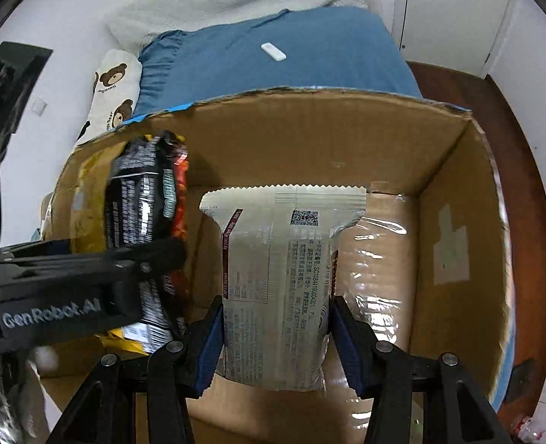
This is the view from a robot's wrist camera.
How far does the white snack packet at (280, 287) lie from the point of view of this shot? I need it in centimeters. Somewhere near 9.8 cm.
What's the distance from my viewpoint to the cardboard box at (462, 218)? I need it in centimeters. The camera is 9.7 cm from the cardboard box at (462, 218).
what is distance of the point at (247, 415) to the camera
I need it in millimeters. Around 142 mm.
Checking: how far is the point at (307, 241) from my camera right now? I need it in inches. 3.8 in or so.
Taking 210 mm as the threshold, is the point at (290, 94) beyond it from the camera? nope
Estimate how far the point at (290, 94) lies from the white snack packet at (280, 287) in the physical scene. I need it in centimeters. About 9.3 cm apart.
